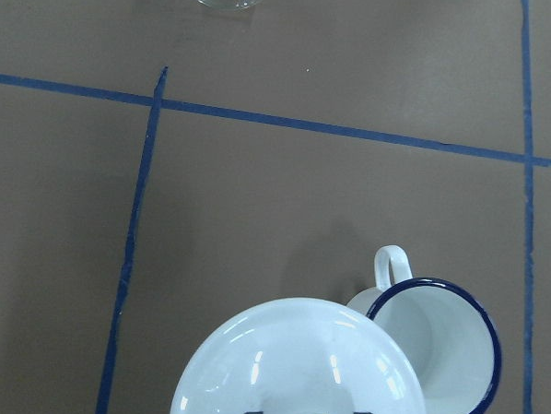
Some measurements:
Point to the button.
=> button not visible
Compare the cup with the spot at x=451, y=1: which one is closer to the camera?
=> cup
